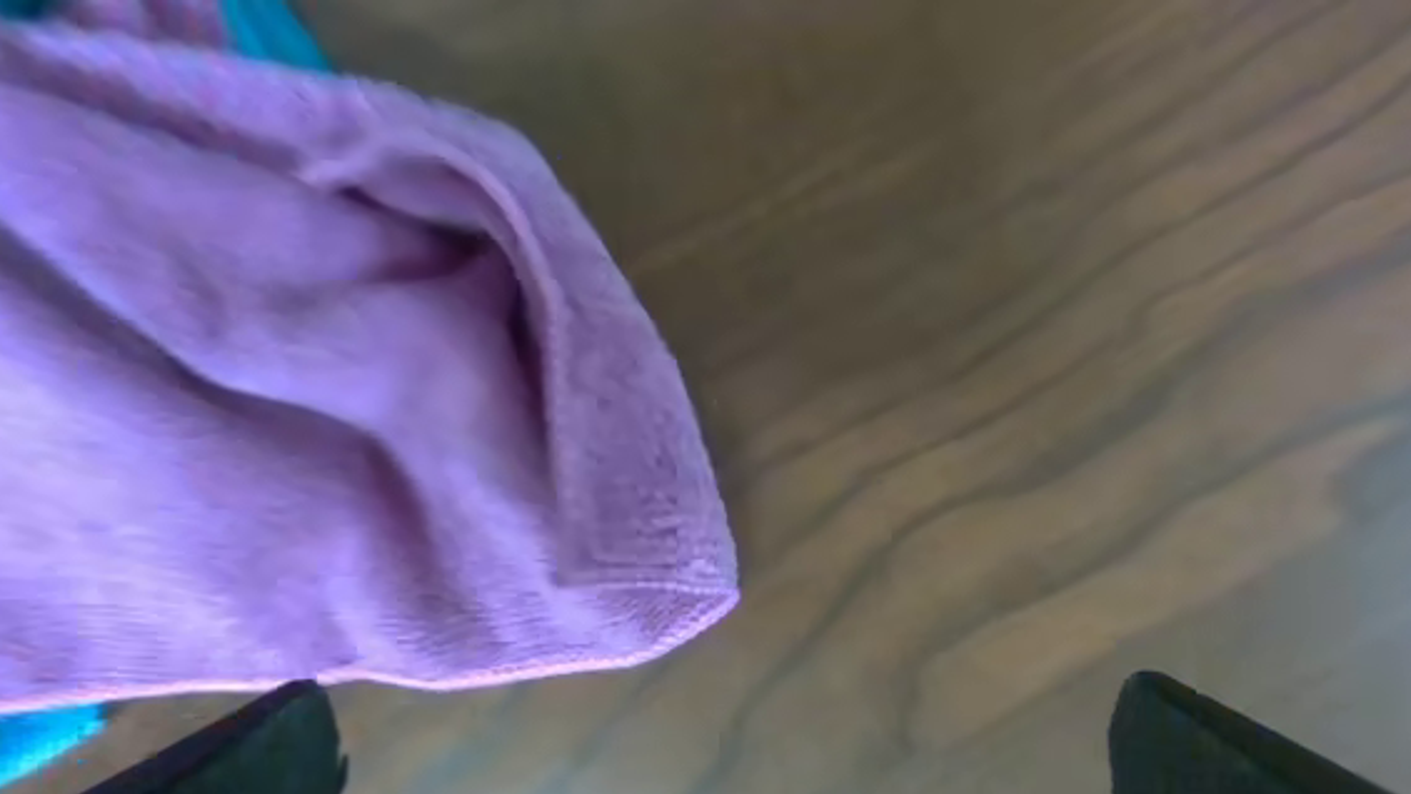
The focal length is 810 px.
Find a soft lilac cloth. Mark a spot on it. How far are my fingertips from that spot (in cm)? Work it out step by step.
Where the fingertips would meet: at (707, 743), depth ≈ 9.5 cm
Soft lilac cloth: at (313, 453), depth ≈ 17.9 cm
Ahead = object depth - fingertip depth = 17.9 - 9.5 = 8.4 cm
Right of the fingertips ≈ -8.8 cm
Down from the fingertips ≈ -3.3 cm
Straight-line distance = √(ahead² + right² + down²) = √(8.4² + (-8.8)² + (-3.3)²) = 12.6 cm
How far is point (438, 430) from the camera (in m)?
0.179
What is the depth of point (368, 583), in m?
0.181
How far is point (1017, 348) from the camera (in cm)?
18.6
